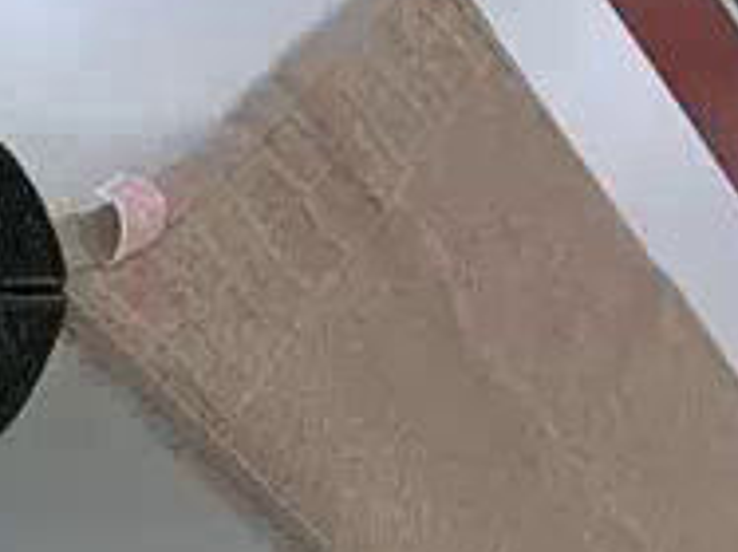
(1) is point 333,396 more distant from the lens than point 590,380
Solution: No
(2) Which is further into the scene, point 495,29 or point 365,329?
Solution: Point 495,29.
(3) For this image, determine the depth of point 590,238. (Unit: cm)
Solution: I'd estimate 47.0 cm.
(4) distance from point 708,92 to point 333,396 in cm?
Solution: Roughly 261.2 cm.
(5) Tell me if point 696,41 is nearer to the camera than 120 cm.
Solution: No
